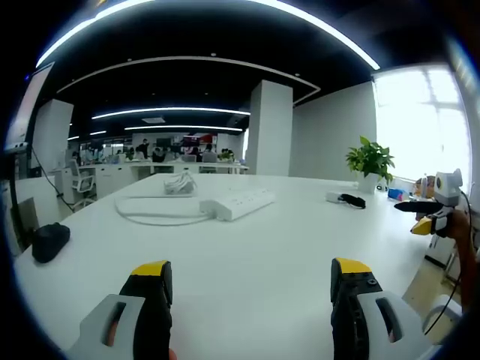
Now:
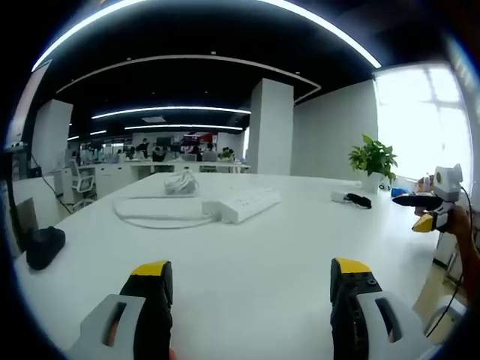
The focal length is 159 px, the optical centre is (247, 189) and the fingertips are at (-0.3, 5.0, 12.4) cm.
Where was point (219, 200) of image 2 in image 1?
[215, 200]
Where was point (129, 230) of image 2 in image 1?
[130, 227]
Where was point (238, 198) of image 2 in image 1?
[233, 198]
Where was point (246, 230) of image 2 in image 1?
[242, 228]
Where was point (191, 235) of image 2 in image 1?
[188, 231]
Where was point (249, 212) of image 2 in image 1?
[242, 211]
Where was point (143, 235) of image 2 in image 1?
[144, 232]
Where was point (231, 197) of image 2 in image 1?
[228, 197]
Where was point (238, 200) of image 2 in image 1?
[234, 200]
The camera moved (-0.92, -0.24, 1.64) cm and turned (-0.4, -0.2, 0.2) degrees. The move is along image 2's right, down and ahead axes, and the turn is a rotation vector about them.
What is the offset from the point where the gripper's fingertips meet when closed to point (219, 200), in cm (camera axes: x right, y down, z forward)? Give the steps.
In image 1: (215, 200)
Lens distortion: small
Corrected for the turn = (215, 200) rotated by (0.4, 0.2, -0.2) degrees = (216, 199)
Disparity in x = 216 − 219 = -3 px, too small to triangulate
Estimated depth ≈ 29.4 cm
Right of the camera = (x − centre x) × depth ÷ focal length = (219 − 247) × 29.4 ÷ 159 = -5.2 cm
Down from the camera = (y − centre y) × depth ÷ focal length = (200 − 189) × 29.4 ÷ 159 = 2.0 cm
From the fingertips = (right, down, depth) − fingertips = (-5.2, 2.0, 29.4) − (-0.3, 5.0, 12.4) = (-4.9, -3.0, 17.0) cm
Between the fingers? no
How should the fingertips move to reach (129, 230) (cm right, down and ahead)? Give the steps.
In image 1: (130, 227)
Lens distortion: too large to triangulate
Estimated depth ≈ 19.0 cm
Right of the camera ≈ -18.3 cm
Down from the camera ≈ 6.3 cm
From the fingertips = (right, down, depth) − fingertips = (-18.3, 6.3, 19.0) − (-0.3, 5.0, 12.4) = (-18.0, 1.3, 6.6) cm
Between the fingers? no
